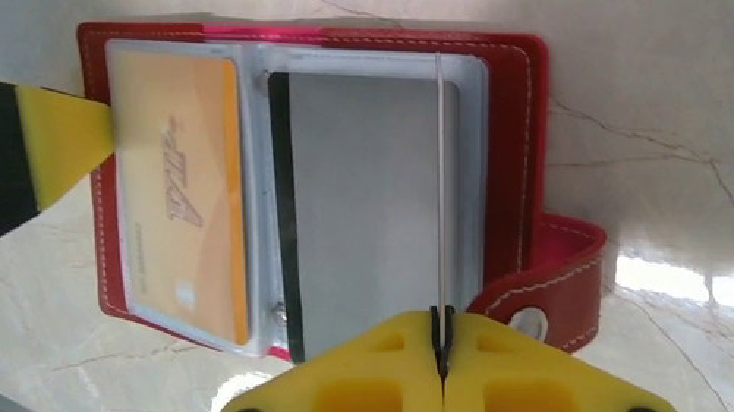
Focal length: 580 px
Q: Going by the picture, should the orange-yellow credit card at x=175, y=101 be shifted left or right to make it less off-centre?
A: Right.
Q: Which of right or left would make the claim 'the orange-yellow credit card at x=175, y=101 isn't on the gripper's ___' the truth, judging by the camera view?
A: Right.
